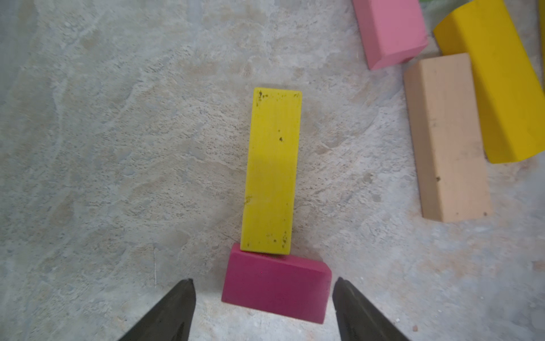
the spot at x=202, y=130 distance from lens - 118mm
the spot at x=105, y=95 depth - 119mm
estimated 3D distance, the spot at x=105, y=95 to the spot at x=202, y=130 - 64mm
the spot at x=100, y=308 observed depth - 117mm
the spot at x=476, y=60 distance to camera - 108mm
